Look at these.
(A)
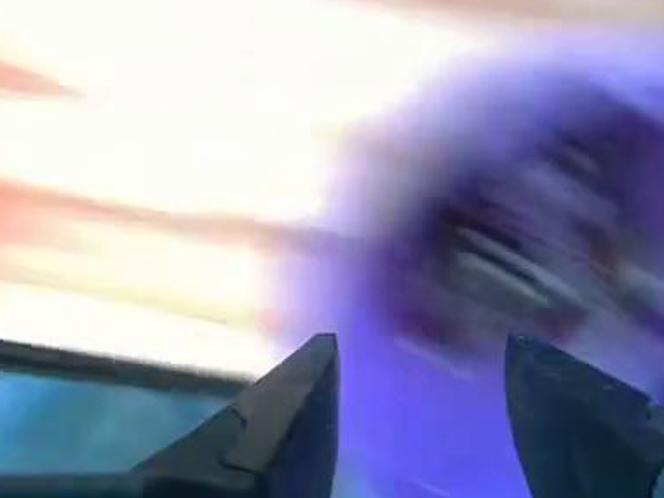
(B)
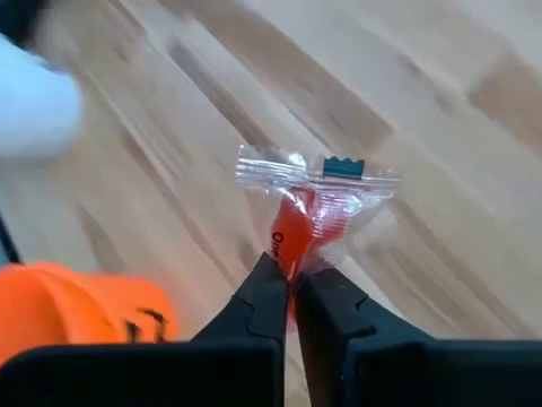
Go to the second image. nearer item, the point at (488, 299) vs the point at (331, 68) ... point at (488, 299)
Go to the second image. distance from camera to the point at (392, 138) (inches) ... 10.7
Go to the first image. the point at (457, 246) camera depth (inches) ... 9.7
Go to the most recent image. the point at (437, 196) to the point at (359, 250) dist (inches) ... 2.6
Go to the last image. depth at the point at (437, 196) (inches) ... 10.0
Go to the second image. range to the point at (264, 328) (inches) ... 2.4
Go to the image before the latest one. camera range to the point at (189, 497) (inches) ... 1.6
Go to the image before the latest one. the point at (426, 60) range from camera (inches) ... 8.3
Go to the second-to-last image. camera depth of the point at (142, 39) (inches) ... 8.8
